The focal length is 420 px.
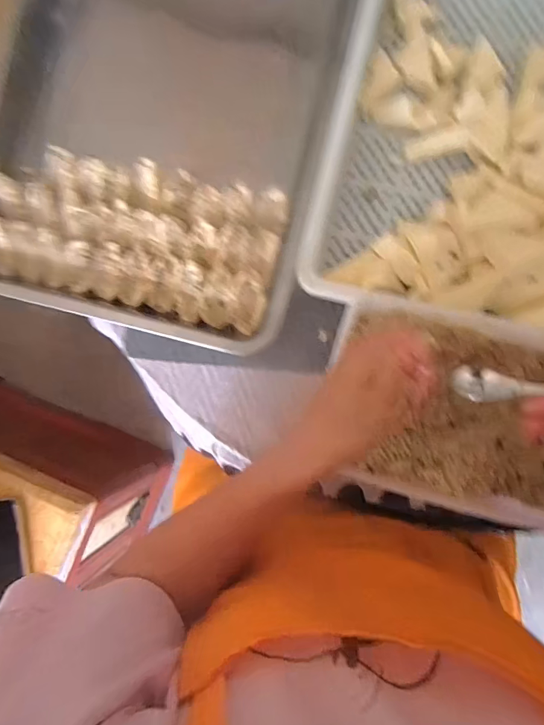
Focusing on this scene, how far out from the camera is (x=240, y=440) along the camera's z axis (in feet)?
1.430

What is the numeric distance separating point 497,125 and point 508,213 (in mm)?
83

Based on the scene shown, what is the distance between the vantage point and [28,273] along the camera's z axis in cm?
44.2

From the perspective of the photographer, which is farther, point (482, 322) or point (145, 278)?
point (145, 278)

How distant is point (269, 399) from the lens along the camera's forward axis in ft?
1.429

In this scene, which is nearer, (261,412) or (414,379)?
(414,379)

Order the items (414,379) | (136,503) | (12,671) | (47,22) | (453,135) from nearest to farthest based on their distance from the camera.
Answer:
(12,671)
(414,379)
(453,135)
(47,22)
(136,503)

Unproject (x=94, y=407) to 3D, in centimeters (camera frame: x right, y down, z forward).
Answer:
(-53.2, 14.0, 125.0)

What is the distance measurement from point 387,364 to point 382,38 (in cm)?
35.3

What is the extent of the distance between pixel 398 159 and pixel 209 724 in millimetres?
460

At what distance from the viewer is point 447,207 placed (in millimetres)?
383

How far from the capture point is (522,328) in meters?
0.363

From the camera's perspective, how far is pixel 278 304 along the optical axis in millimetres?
393

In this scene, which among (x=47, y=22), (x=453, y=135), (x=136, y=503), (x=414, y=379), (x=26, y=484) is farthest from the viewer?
(x=136, y=503)

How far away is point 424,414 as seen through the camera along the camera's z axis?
1.284 ft

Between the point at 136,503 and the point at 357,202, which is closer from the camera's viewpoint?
the point at 357,202

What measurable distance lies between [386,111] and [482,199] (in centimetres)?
13.2

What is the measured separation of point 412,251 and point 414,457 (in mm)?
186

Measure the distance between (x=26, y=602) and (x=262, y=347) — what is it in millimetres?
259

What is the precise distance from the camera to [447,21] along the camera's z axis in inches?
16.72

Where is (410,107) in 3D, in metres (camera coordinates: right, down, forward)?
(0.129, -0.236, 0.400)

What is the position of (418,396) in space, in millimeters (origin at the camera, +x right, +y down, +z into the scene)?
(107, 26, 310)

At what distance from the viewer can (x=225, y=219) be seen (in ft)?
1.373
